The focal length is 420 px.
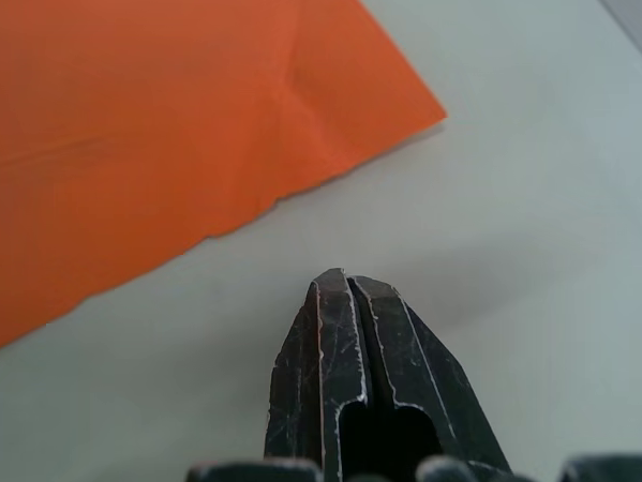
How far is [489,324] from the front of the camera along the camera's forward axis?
0.340 feet

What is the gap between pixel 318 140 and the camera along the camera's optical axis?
0.367 feet

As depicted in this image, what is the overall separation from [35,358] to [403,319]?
7.4 cm

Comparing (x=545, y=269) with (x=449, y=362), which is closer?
(x=449, y=362)

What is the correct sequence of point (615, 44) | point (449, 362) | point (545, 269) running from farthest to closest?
point (615, 44) → point (545, 269) → point (449, 362)

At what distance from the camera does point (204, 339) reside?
0.091 m

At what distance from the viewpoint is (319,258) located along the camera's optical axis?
0.337ft

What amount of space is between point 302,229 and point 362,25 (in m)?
0.067

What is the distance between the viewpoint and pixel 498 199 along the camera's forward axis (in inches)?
4.58

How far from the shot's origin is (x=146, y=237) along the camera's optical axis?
0.320 feet

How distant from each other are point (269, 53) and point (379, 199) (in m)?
0.051

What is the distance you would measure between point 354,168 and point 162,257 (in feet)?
0.173

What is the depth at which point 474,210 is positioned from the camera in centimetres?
11.4

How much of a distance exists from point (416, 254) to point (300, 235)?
0.030 meters

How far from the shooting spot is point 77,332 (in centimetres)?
8.8

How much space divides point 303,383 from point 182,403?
3.7 centimetres

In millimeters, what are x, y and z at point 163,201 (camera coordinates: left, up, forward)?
(38, 9, 100)

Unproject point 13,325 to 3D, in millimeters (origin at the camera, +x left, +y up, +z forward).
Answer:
(64, -17, 85)

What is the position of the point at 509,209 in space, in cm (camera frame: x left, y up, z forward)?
(-5.3, 0.9, 11.6)

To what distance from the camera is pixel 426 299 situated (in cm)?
10.4

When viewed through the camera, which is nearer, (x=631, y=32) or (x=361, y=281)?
(x=361, y=281)

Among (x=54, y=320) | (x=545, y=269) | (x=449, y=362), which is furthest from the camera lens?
(x=545, y=269)

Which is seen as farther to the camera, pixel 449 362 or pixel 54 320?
pixel 54 320
